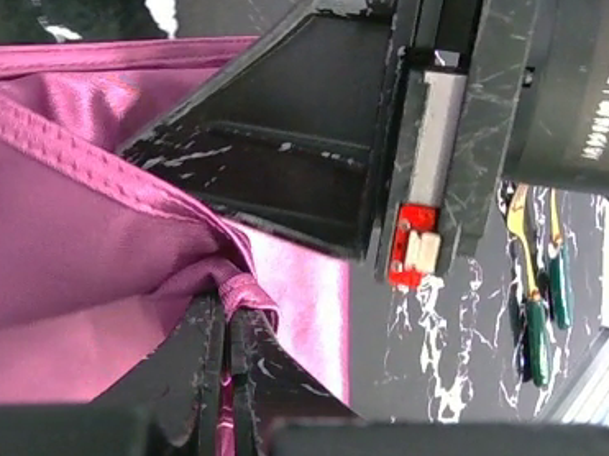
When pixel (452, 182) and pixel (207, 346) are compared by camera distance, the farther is pixel (452, 182).
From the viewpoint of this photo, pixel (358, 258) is 16.1 centimetres away.
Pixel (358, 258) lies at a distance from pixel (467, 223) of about 3.1 centimetres.
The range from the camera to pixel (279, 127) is 16.7 centimetres.
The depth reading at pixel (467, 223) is 14.1 centimetres.
